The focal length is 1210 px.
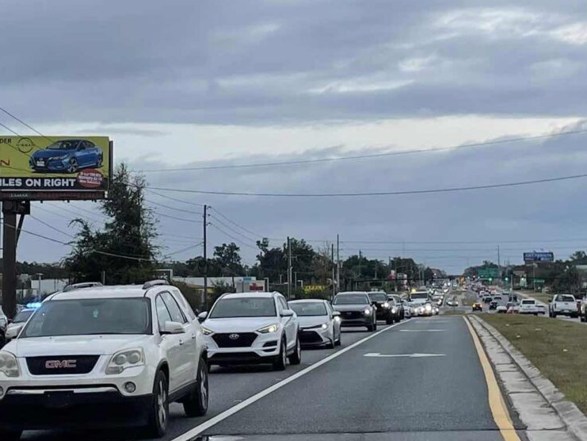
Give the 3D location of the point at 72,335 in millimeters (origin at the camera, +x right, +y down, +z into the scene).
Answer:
(-2570, 1333, 13969)

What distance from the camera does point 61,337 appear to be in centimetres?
1382

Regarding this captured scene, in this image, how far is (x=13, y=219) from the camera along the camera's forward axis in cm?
7544

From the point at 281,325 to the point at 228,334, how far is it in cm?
127

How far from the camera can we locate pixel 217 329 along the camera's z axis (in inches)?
939

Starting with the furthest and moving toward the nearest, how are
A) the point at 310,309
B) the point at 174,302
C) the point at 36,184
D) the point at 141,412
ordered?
the point at 36,184, the point at 310,309, the point at 174,302, the point at 141,412

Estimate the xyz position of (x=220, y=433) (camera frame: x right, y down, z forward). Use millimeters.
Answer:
(-846, 2468, 14022)

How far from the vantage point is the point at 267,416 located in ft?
51.6

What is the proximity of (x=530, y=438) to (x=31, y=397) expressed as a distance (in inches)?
212

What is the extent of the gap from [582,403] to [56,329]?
6.58m

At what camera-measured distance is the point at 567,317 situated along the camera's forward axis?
264 ft

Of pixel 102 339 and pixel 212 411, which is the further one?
pixel 212 411

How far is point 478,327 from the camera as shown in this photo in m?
48.9

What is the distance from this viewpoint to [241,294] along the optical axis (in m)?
25.8

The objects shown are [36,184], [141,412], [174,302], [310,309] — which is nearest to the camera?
[141,412]

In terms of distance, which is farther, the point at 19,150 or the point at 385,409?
the point at 19,150

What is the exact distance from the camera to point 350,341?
38729 millimetres

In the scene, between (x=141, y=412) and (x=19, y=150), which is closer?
(x=141, y=412)

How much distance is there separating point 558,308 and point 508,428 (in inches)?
2600

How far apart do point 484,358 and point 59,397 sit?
1624cm

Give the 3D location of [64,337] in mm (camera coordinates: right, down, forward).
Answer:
(-2632, 1345, 13810)

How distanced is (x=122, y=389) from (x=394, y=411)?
4.42m

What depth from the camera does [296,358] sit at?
2667 centimetres
